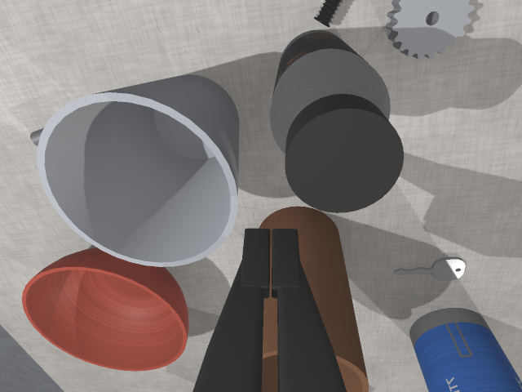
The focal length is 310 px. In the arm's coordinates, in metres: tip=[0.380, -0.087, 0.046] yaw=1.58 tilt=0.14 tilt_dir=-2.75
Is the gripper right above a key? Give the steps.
Key: pixel (439, 269)
Going straight down, the gripper lands at: (279, 138)
Error right in the image ≈ 0.133 m
Error up in the image ≈ -0.109 m
Image right, in the arm's axes = (cos(yaw), sin(yaw)) = (cos(1.58), sin(1.58)) = (-0.009, 1.000)
Image up, in the arm's axes = (-sin(yaw), cos(yaw)) = (-1.000, -0.009)
Move = error right * image right + error up * image up = 0.133 * (-0.009, 1.000) + (-0.109) * (-1.000, -0.009) = (0.108, 0.134) m
Target = tip + move = (0.380, -0.087) + (0.108, 0.134) = (0.488, 0.047) m
Length of the move = sqrt(0.108^2 + 0.134^2) = 0.172 m
Lined up (within 0.02 m)? 0.172 >= 0.02, so no
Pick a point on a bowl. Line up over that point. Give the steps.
Bowl: pixel (109, 310)
Going straight down, the gripper lands at: (279, 138)
Error right in the image ≈ -0.161 m
Error up in the image ≈ -0.177 m
Image right, in the arm's axes = (cos(yaw), sin(yaw)) = (cos(1.58), sin(1.58)) = (-0.009, 1.000)
Image up, in the arm's axes = (-sin(yaw), cos(yaw)) = (-1.000, -0.009)
Move = error right * image right + error up * image up = -0.161 * (-0.009, 1.000) + (-0.177) * (-1.000, -0.009) = (0.178, -0.159) m
Target = tip + move = (0.380, -0.087) + (0.178, -0.159) = (0.558, -0.246) m
Length of the move = sqrt(0.178^2 + (-0.159)^2) = 0.239 m
Lined up before the move (within 0.02 m)? 0.239 >= 0.02, so no
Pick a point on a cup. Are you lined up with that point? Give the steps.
Cup: pixel (146, 169)
Going straight down, the gripper lands at: (279, 138)
Error right in the image ≈ -0.080 m
Error up in the image ≈ -0.007 m
Image right, in the arm's axes = (cos(yaw), sin(yaw)) = (cos(1.58), sin(1.58)) = (-0.009, 1.000)
Image up, in the arm's axes = (-sin(yaw), cos(yaw)) = (-1.000, -0.009)
Move = error right * image right + error up * image up = -0.080 * (-0.009, 1.000) + (-0.007) * (-1.000, -0.009) = (0.008, -0.080) m
Target = tip + move = (0.380, -0.087) + (0.008, -0.080) = (0.388, -0.167) m
Length of the move = sqrt(0.008^2 + (-0.080)^2) = 0.080 m
Lined up (within 0.02 m)? 0.080 >= 0.02, so no
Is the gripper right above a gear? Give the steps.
Gear: pixel (431, 33)
Going straight down, the gripper lands at: (279, 138)
Error right in the image ≈ 0.076 m
Error up in the image ≈ 0.064 m
Image right, in the arm's axes = (cos(yaw), sin(yaw)) = (cos(1.58), sin(1.58)) = (-0.009, 1.000)
Image up, in the arm's axes = (-sin(yaw), cos(yaw)) = (-1.000, -0.009)
Move = error right * image right + error up * image up = 0.076 * (-0.009, 1.000) + 0.064 * (-1.000, -0.009) = (-0.065, 0.075) m
Target = tip + move = (0.380, -0.087) + (-0.065, 0.075) = (0.315, -0.012) m
Length of the move = sqrt((-0.065)^2 + 0.075^2) = 0.099 m
Lined up (within 0.02 m)? 0.099 >= 0.02, so no
